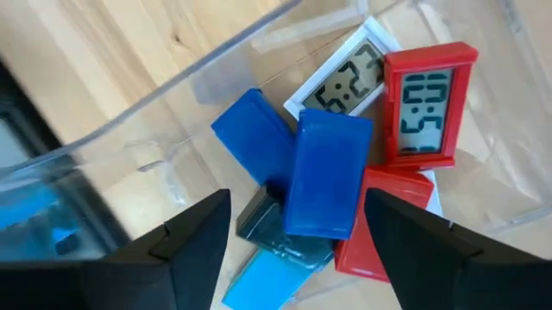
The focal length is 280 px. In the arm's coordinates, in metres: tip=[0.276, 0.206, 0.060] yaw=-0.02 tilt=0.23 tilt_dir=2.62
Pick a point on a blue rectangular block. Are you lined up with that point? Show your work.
Blue rectangular block: pixel (323, 172)
Going straight down, the gripper lands at: (308, 176)
Gap right in the picture ≈ 0.007 m
Gap up in the picture ≈ 0.002 m
Picture right, in the arm's axes = (cos(yaw), sin(yaw)) = (cos(-0.02), sin(-0.02)) = (1.000, -0.020)
Picture up, in the arm's axes = (-sin(yaw), cos(yaw)) = (0.020, 1.000)
Move = gap right · picture right + gap up · picture up = 0.007 · (1.000, -0.020) + 0.002 · (0.020, 1.000) = (0.007, 0.002) m
Target = tip + move = (0.276, 0.206) + (0.007, 0.002) = (0.283, 0.208) m
Length of the move = √(0.007² + 0.002²) = 0.007 m
Lined up (within 0.02 m)? 0.007 < 0.02, so yes
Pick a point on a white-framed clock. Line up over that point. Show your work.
White-framed clock: pixel (350, 77)
Going straight down, the gripper lands at: (308, 176)
Gap right in the picture ≈ 0.018 m
Gap up in the picture ≈ 0.047 m
Picture right, in the arm's axes = (cos(yaw), sin(yaw)) = (cos(-0.02), sin(-0.02)) = (1.000, -0.020)
Picture up, in the arm's axes = (-sin(yaw), cos(yaw)) = (0.020, 1.000)
Move = gap right · picture right + gap up · picture up = 0.018 · (1.000, -0.020) + 0.047 · (0.020, 1.000) = (0.019, 0.047) m
Target = tip + move = (0.276, 0.206) + (0.019, 0.047) = (0.295, 0.253) m
Length of the move = √(0.019² + 0.047²) = 0.051 m
Lined up to begin with (within 0.02 m)? 0.051 ≥ 0.02, so no
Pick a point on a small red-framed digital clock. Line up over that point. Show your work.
Small red-framed digital clock: pixel (428, 102)
Going straight down, the gripper lands at: (308, 176)
Gap right in the picture ≈ 0.054 m
Gap up in the picture ≈ 0.036 m
Picture right, in the arm's axes = (cos(yaw), sin(yaw)) = (cos(-0.02), sin(-0.02)) = (1.000, -0.020)
Picture up, in the arm's axes = (-sin(yaw), cos(yaw)) = (0.020, 1.000)
Move = gap right · picture right + gap up · picture up = 0.054 · (1.000, -0.020) + 0.036 · (0.020, 1.000) = (0.055, 0.035) m
Target = tip + move = (0.276, 0.206) + (0.055, 0.035) = (0.331, 0.241) m
Length of the move = √(0.055² + 0.035²) = 0.065 m
Lined up to begin with (within 0.02 m)? 0.065 ≥ 0.02, so no
